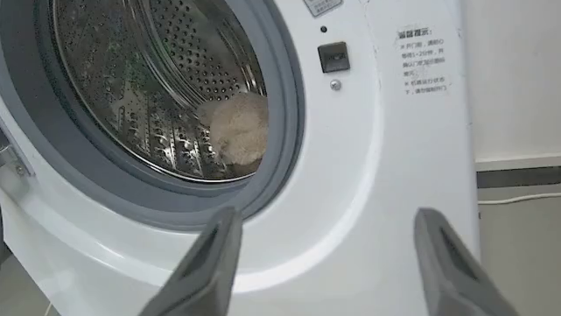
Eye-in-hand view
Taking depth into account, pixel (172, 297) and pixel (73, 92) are 538 mm apart.
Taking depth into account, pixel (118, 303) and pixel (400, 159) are 457 mm apart.
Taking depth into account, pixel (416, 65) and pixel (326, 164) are 127 mm apart.
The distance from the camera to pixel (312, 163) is 397 mm.
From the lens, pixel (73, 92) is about 555 mm away.
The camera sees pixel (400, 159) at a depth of 341 mm.
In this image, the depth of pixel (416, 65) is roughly 302 mm.
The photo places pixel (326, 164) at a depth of 391 mm.
